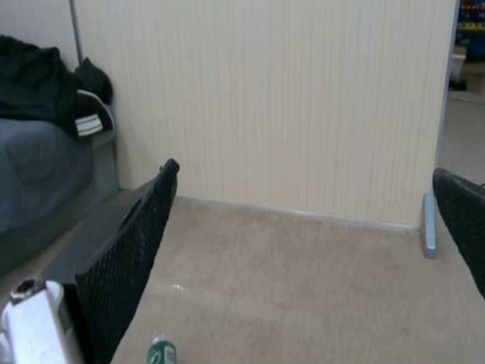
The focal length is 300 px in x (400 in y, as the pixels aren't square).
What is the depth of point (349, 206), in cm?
108.3
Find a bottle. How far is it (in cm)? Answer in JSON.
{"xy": [161, 361], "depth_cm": 56.9}
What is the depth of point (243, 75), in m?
1.048
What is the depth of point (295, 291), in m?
0.810
